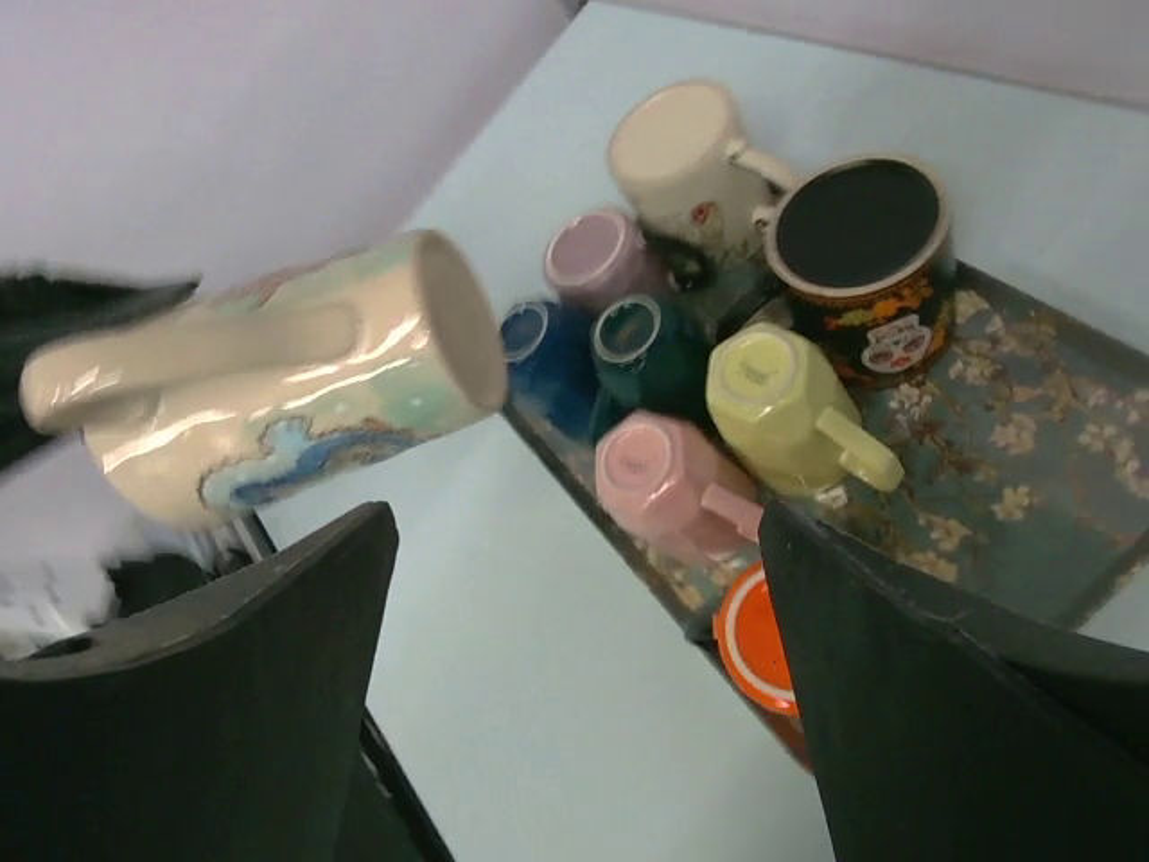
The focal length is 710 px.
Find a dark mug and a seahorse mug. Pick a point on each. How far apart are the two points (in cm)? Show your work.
Dark mug: pixel (859, 250), depth: about 40.0 cm
Seahorse mug: pixel (284, 381), depth: about 24.4 cm
Difference in the image plane: about 27.6 cm
Depth difference = 40.0 - 24.4 = 15.6 cm
Distance = sqrt(difference in the image plane^2 + depth difference^2) = sqrt(27.6^2 + 15.6^2) = 31.7 cm
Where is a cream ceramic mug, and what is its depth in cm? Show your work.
Pixel: (684, 162)
Edge pixels: (643, 222), (748, 140)
Size in the image = sqrt((748 - 643)^2 + (222 - 140)^2) = 133 px
Real size: about 9.3 cm
Distance = focal length * real size / size in the image = 710 * 9.3 / 133 = 49.6 cm
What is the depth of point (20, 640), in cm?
52.0
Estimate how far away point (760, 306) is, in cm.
54.5
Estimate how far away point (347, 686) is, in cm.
11.8
